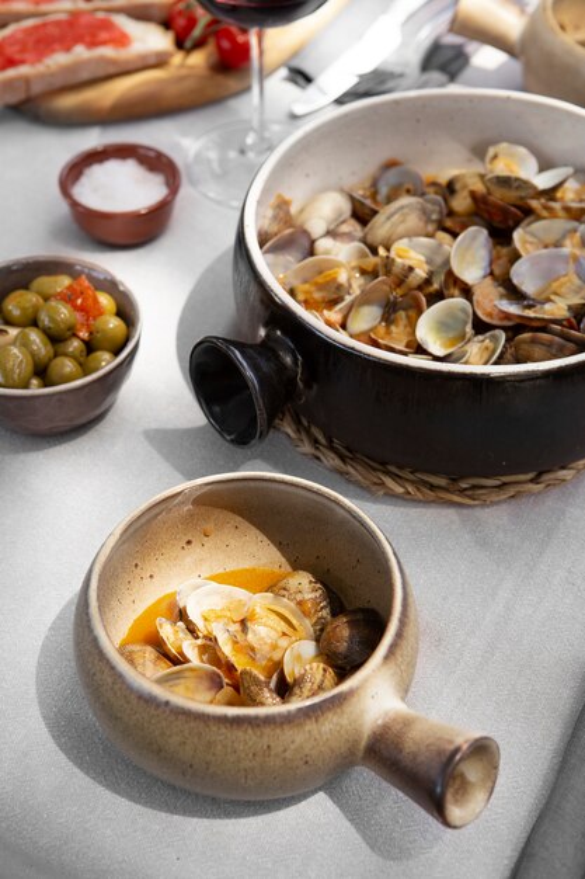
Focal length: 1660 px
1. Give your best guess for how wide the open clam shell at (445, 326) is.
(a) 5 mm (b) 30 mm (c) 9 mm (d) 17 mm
b
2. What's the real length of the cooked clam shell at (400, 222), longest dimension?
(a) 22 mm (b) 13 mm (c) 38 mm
c
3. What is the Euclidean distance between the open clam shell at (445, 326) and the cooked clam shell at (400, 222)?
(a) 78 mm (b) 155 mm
a
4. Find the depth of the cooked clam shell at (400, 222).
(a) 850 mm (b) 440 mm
a
